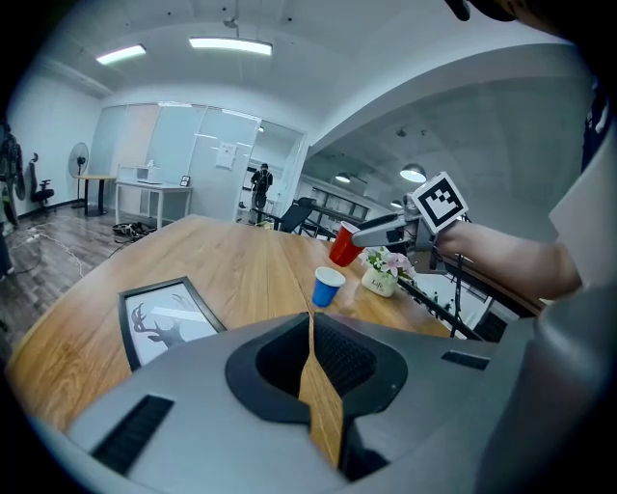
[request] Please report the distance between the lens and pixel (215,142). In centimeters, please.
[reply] 216.0
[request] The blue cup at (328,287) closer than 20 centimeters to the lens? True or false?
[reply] false
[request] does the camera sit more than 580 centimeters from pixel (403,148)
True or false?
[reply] false
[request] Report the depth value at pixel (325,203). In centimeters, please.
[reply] 563.7
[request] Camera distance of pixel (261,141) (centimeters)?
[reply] 322.4
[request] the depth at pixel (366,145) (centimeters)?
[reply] 351.8
